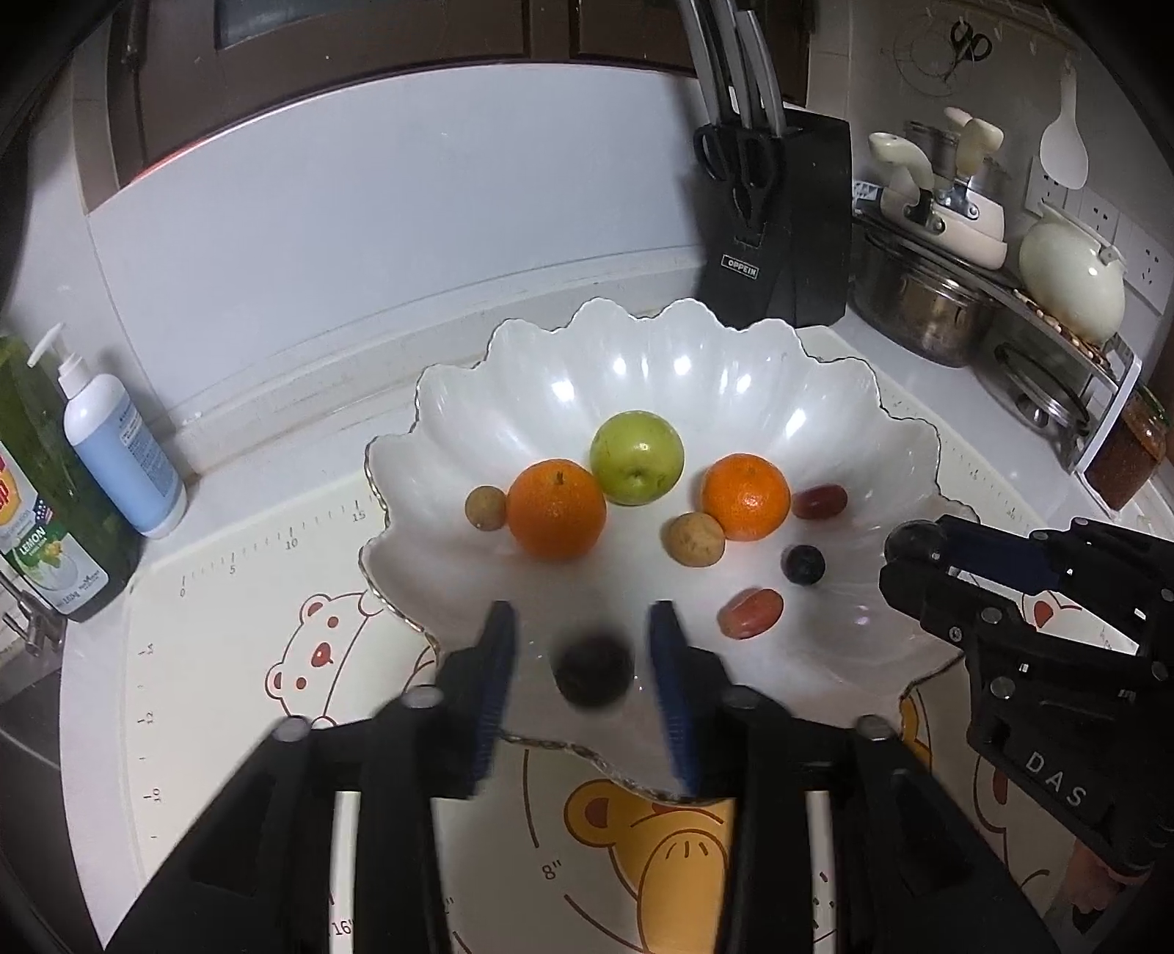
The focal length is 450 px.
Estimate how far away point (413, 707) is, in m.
0.074
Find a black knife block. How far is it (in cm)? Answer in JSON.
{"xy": [786, 221], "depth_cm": 29.0}
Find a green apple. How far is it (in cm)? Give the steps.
Location: (637, 458)
Opposite edges: (614, 415), (659, 497)
Size in pixels = sqrt((659 - 614)^2 + (497 - 415)^2) = 94 px
Actual size ≈ 4.7 cm
Depth = focal length * actual size / size in pixels = 450 * 4.7 / 94 = 22.5 cm
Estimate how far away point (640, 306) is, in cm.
41.3
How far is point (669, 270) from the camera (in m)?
0.404
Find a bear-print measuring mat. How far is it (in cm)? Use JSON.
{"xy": [294, 588], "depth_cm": 21.6}
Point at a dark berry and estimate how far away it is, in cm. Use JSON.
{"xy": [802, 563], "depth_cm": 20.2}
